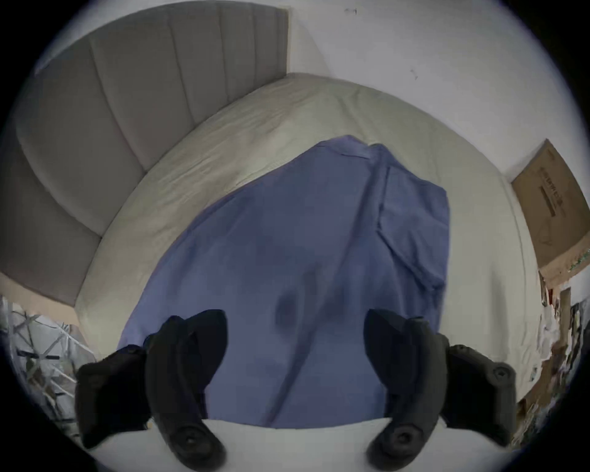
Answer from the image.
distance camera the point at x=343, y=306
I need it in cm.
17.1 centimeters
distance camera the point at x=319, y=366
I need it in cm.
13.6 centimeters
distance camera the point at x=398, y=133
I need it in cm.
35.4 centimeters
